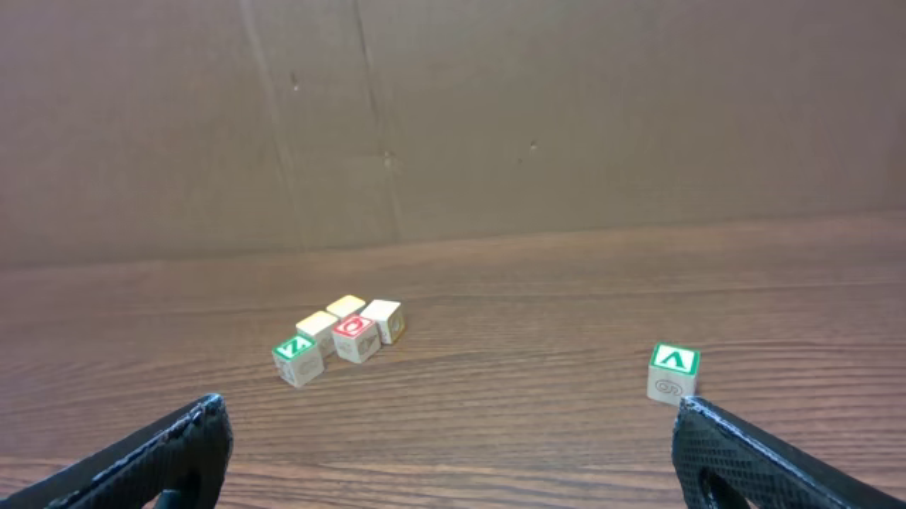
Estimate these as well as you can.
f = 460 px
From the wrist camera view, is the cream hammer-picture cube near column 297, row 354 on the gripper's left side? Write 1 for yes and 0 for no.
Answer:
1
Along the approach direction, how far must the gripper still advance to reach the cream hammer-picture cube near column 297, row 354? Tell me briefly.
Answer:
Roughly 24.8 cm ahead of the tips.
distance from fingertips to the pale block near column 671, row 366? Tell me briefly.
Answer:
That's about 27.0 cm.
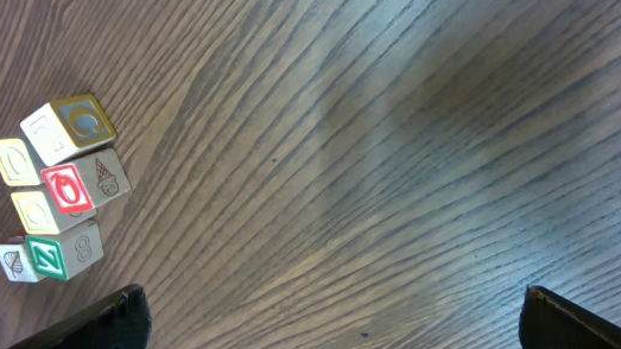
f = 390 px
From the wrist camera view, is the cream hammer-picture cube near column 68, row 127 on the gripper's left side? Write 1 for yes and 0 for no.
Answer:
1
Along the approach direction, how far must the gripper still advance to reach the cream hammer-picture cube near column 68, row 127? Tell me briefly.
Answer:
Roughly 13.0 cm ahead of the tips.
distance from fingertips to the pale block near column 65, row 252? Tell me briefly.
Answer:
That's about 23.6 cm.
